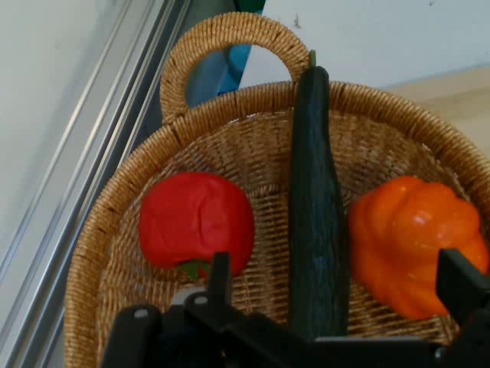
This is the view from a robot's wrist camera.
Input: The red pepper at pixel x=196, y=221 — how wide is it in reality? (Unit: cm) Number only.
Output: 7.4
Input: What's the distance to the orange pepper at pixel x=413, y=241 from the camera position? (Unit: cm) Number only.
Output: 24.1
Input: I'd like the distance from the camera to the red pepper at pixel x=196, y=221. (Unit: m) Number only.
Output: 0.282
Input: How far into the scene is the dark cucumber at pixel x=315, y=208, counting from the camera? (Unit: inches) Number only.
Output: 10.4
